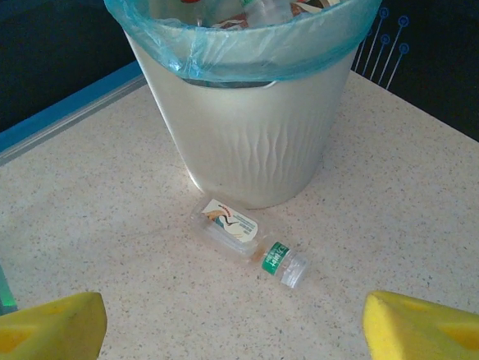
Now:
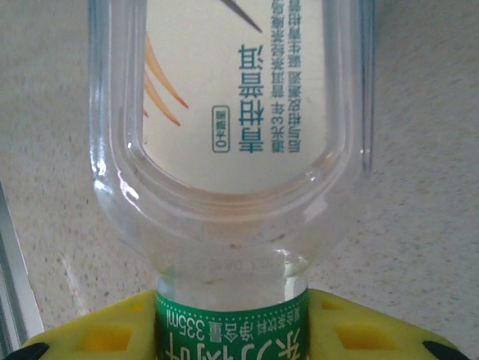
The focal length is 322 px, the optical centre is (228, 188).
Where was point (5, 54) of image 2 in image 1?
[19, 217]
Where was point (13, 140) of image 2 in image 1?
[37, 298]
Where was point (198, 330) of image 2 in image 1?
moved
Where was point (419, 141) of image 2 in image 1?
[370, 246]
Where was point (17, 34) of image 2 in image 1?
[27, 197]
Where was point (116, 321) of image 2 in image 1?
on the gripper
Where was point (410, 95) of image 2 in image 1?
[356, 207]
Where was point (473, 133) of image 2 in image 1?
[409, 232]
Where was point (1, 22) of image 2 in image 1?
[12, 187]
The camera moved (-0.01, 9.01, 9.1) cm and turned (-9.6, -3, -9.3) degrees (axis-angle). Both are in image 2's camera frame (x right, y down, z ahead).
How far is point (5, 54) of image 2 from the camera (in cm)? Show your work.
Match in image 1: (19, 217)
Lens distortion: small
With the camera's turn undone = (19, 217) rotated by (9.6, 3, 9.3) degrees = (43, 131)
Parallax in y = 131 - 54 = 77 px
Pixels from centre = 131 - 188 = -57 px
Depth = (focal length × move down - pixels from centre × move ahead) / parallax = (322 × 9.01 - (-57) × 9.1) / 77 = (2901.22 - (-518.7)) / 77 = 3419.92 / 77 = 44.4 cm
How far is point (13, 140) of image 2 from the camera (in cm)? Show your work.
Match in image 1: (37, 298)
Lens distortion: small
With the camera's turn undone = (37, 298) rotated by (9.6, 3, 9.3) degrees = (55, 210)
Parallax in y = 210 - 140 = 70 px
Pixels from centre = 210 - 188 = 22 px
Depth = (focal length × move down - pixels from centre × move ahead) / parallax = (322 × 9.01 - 22 × 9.1) / 70 = (2901.22 - 200.2) / 70 = 2701.02 / 70 = 38.6 cm
